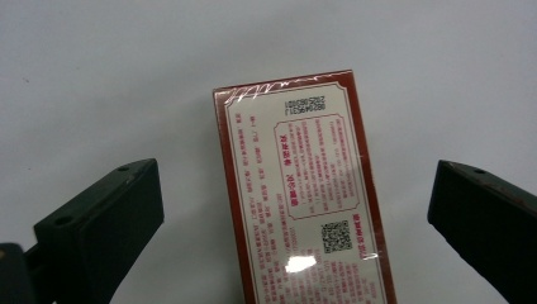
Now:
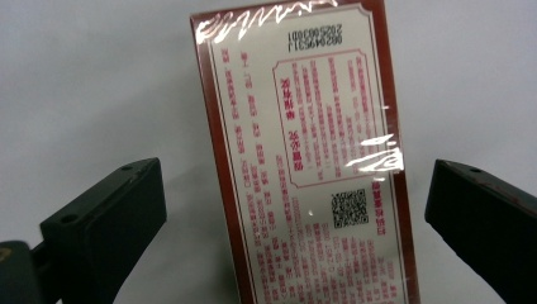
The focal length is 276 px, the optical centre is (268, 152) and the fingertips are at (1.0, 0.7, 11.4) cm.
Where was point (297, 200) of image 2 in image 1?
[294, 229]
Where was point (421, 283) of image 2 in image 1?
out of view
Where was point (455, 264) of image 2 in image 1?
[433, 290]
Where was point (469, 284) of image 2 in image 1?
out of view
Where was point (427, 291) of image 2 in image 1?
out of view
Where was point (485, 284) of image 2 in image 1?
out of view
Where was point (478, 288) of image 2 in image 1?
out of view
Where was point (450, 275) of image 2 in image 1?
[429, 301]
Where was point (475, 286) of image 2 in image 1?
out of view
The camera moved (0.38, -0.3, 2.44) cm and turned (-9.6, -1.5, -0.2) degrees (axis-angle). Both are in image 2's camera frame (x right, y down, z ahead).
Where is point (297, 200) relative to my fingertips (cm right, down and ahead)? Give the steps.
Same point in image 1: (294, 229)
Lens distortion: small
With the camera's turn undone = (294, 229) rotated by (9.6, 1.5, 0.2) degrees = (300, 181)
Disparity in y = 181 - 200 = -19 px
Pixels from centre = 181 - 152 = 29 px
Depth = (focal length * move down - pixels from centre * move ahead) / disparity = (276 * (-0.3) - 29 * 2.44) / (-19) = (-82.8 - 70.76) / (-19) = -153.56 / (-19) = 8.1 cm
Right of the camera = (x - centre x) * depth / focal length = (297 - 268) * 8.1 / 276 = 0.9 cm
Down from the camera = (y - centre y) * depth / focal length = (200 - 152) * 8.1 / 276 = 1.4 cm
Offset = (right, down, depth) - fingertips = (0.9, 1.4, 8.1) - (1.0, 0.7, 11.4) = (-0.1, 0.7, -3.3) cm
Between the fingers? maybe
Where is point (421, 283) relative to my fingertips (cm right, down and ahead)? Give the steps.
Same point in image 1: out of view, so can't triangulate
Depth by eye ≈ 11.9 cm
Right of the camera = (x - centre x) * depth / focal length = (421 - 268) * 11.9 / 276 = 6.6 cm
Down from the camera = (y - centre y) * depth / focal length = (283 - 152) * 11.9 / 276 = 5.6 cm
Offset = (right, down, depth) - fingertips = (6.6, 5.6, 11.9) - (1.0, 0.7, 11.4) = (5.6, 4.9, 0.5) cm
Between the fingers? no
